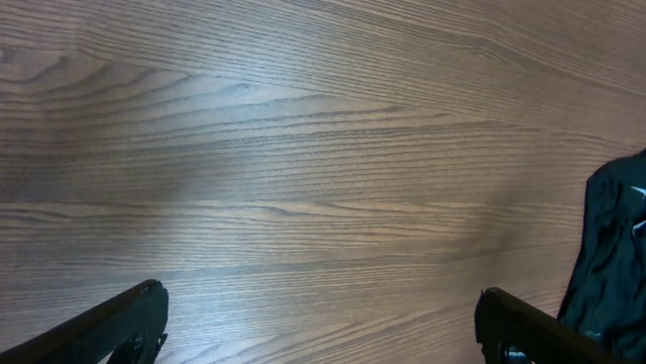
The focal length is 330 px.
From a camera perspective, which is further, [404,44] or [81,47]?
[404,44]

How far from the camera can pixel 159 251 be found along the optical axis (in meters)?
0.324

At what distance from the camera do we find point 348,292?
425 mm

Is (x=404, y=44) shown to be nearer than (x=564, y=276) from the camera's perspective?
Yes

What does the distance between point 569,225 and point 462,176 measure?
294 mm

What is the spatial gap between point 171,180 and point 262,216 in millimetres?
100

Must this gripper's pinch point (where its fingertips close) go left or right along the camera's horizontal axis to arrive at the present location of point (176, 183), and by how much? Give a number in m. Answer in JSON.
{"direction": "left", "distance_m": 0.142}

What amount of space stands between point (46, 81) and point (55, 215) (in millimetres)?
114

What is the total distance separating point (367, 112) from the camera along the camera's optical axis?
0.383m

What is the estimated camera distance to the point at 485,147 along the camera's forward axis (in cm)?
46.7

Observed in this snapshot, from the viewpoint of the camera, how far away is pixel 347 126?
0.376 m

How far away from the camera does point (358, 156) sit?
1.279ft

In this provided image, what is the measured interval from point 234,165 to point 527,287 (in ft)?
1.810

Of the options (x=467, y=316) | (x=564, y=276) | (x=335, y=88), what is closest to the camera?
(x=335, y=88)

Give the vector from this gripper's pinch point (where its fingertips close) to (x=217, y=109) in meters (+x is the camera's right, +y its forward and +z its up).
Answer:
(-0.102, 0.224, 0.106)

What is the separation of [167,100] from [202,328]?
0.795 ft

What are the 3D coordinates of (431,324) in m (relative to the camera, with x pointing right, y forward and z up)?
(0.166, 0.499, -0.215)

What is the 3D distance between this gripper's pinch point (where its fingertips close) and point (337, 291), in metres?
0.340

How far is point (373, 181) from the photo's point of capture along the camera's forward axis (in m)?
0.406

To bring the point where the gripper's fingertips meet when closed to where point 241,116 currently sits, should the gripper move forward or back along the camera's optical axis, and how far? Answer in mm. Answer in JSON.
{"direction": "forward", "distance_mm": 234}

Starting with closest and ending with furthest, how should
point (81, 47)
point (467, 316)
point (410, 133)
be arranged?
point (81, 47), point (410, 133), point (467, 316)

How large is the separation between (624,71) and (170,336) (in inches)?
31.36

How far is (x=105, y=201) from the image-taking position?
297 millimetres

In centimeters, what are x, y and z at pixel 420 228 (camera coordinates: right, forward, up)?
(13.4, 45.0, -6.1)

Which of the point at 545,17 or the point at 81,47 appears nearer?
the point at 81,47

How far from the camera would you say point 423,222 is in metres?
0.450

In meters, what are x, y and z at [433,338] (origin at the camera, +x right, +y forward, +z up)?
(0.172, 0.508, -0.241)
